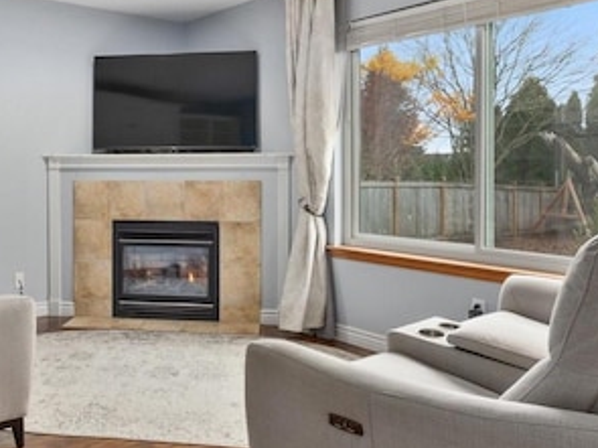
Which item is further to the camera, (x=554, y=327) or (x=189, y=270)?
(x=189, y=270)

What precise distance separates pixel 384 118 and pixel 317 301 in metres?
1.23

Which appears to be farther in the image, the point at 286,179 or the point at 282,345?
the point at 286,179

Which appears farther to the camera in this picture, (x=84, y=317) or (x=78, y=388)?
(x=84, y=317)

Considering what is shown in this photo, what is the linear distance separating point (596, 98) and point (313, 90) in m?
1.55

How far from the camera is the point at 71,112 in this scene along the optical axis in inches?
173

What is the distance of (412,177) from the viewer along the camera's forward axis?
3.92 meters

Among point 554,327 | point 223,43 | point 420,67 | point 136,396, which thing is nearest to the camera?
point 554,327

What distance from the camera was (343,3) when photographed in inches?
157

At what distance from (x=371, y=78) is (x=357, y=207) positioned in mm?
841

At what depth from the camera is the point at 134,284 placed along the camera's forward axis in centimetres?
444

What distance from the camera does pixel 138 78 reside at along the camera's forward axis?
4453 mm

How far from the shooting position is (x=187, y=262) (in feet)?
14.6

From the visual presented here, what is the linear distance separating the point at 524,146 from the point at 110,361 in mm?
2493

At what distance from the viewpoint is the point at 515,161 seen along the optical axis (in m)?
3.50

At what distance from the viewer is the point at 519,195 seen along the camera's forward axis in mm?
3497

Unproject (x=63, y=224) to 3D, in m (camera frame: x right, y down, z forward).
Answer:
(-1.74, 0.01, 4.33)

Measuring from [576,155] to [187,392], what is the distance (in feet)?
7.27

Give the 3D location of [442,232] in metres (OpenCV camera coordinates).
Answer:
(0.79, 0.03, 3.81)

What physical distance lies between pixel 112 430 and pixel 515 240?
2255 mm

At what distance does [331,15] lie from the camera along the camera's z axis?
3903 millimetres

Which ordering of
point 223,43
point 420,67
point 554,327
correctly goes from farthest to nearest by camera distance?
point 223,43, point 420,67, point 554,327

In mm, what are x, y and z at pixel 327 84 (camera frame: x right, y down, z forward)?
(161, -897, 3991)
